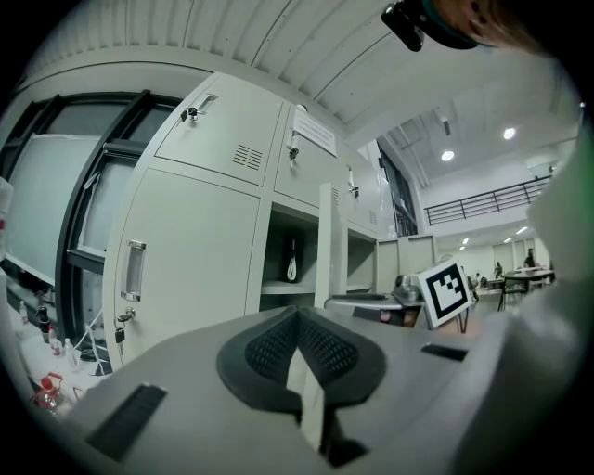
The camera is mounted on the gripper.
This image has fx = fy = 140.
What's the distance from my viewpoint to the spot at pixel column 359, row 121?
around 1.218 metres
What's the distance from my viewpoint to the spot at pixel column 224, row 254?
around 0.259 metres
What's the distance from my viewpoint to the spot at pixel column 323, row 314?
around 0.093 metres
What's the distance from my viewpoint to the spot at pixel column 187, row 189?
around 0.234 metres
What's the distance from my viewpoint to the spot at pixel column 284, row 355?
around 0.083 metres
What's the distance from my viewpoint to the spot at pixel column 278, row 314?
around 0.094 metres
